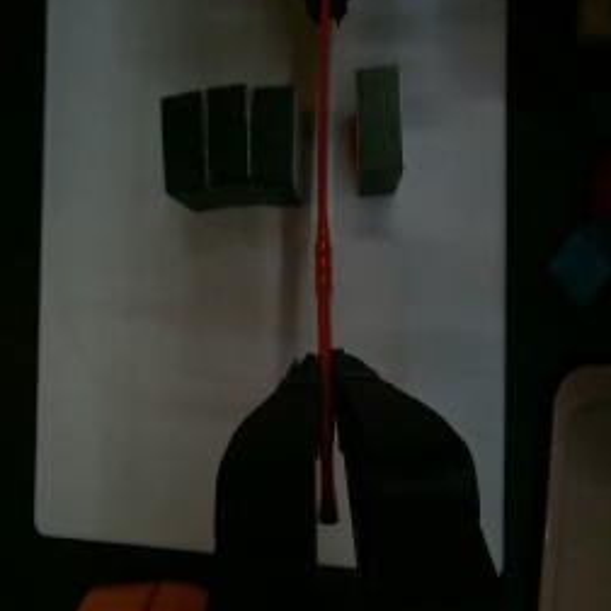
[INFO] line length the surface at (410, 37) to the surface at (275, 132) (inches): 3.7
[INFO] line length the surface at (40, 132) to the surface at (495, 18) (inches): 10.4
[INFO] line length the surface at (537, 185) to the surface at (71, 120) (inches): 10.4
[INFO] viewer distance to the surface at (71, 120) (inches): 8.9
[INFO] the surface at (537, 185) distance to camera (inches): 7.6
